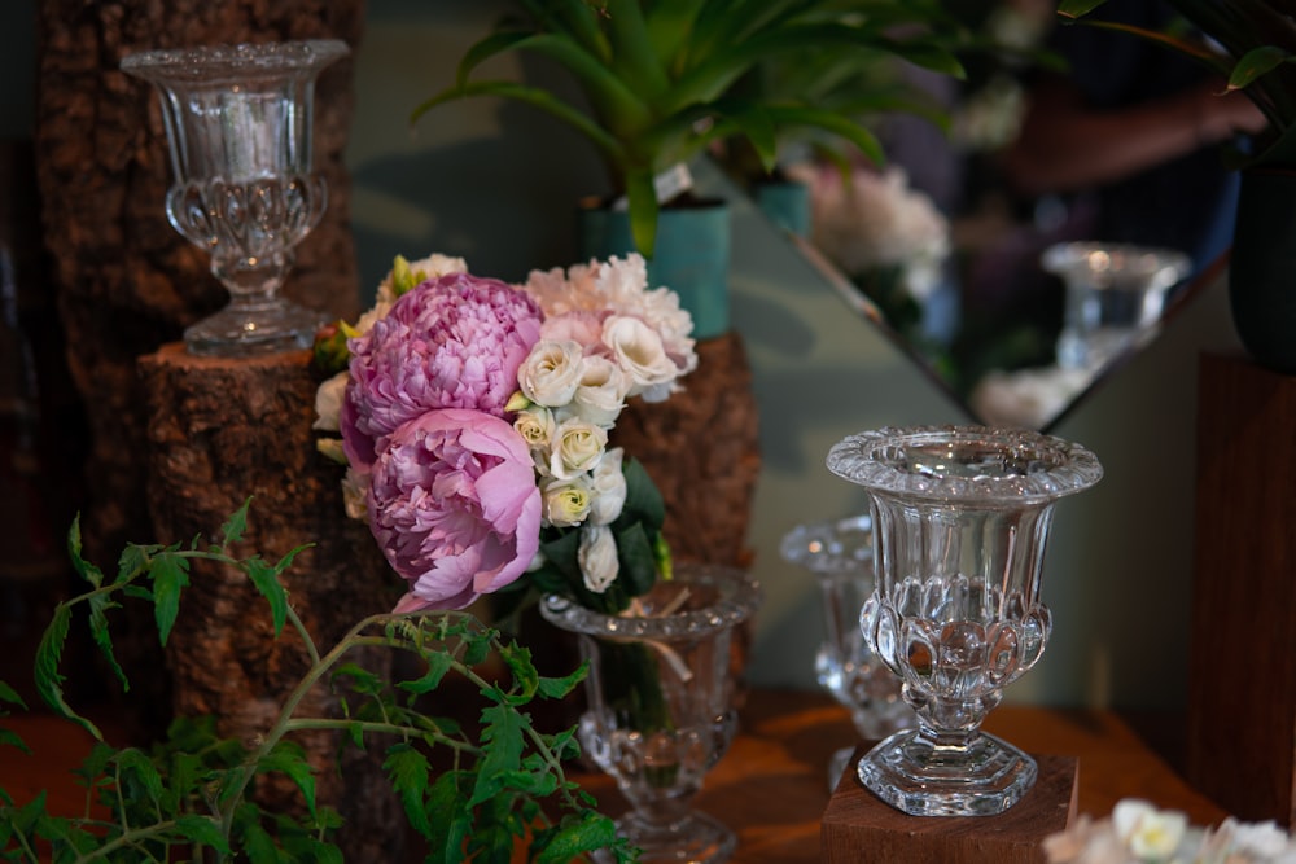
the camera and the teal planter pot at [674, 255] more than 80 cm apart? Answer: Yes.
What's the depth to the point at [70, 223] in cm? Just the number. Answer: 137.9
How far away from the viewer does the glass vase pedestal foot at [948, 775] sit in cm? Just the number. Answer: 108.5
